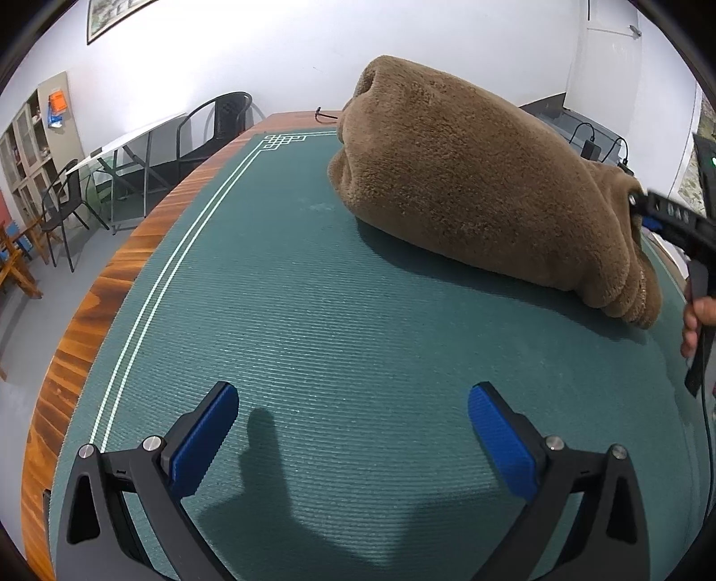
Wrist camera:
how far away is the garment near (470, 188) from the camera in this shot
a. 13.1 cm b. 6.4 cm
a.
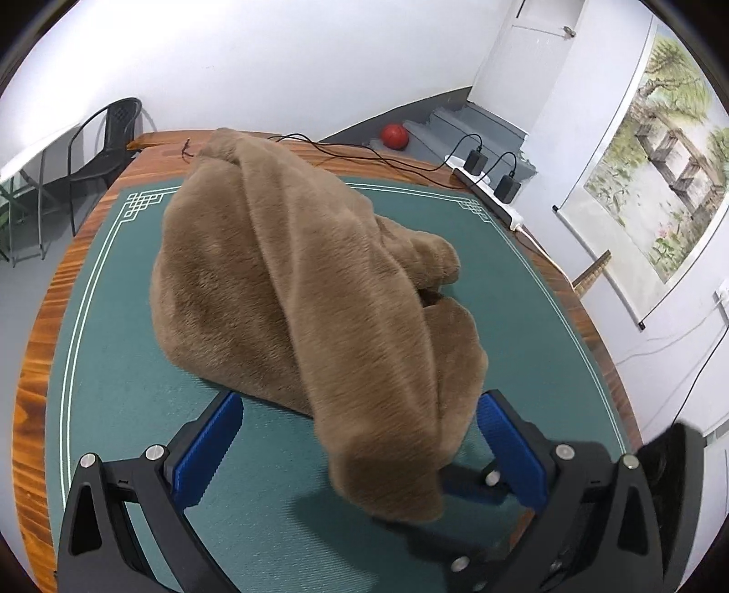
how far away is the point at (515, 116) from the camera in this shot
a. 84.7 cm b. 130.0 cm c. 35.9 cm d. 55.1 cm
b.
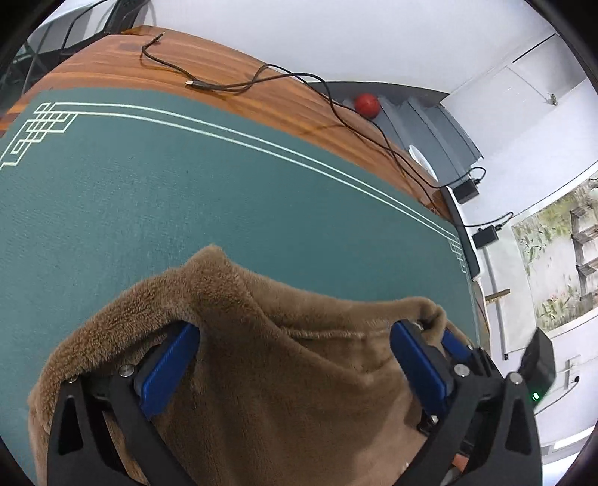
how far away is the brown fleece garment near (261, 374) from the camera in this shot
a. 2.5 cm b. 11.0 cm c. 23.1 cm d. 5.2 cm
b.
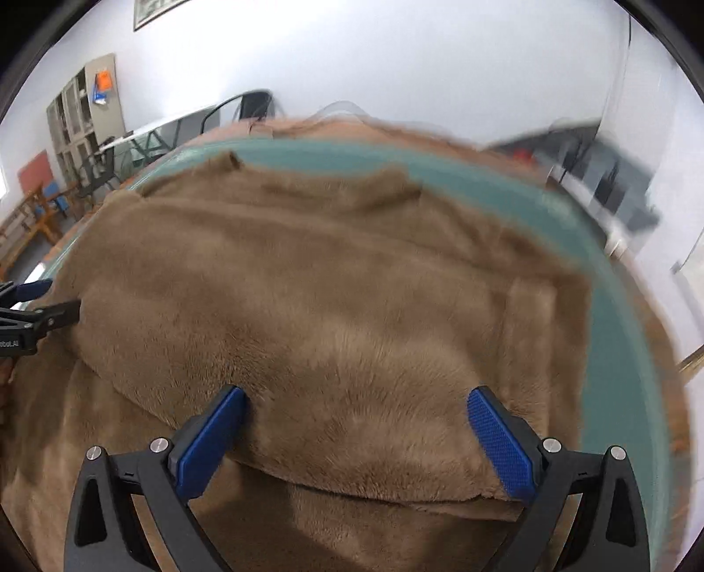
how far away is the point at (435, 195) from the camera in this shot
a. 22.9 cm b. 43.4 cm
a.
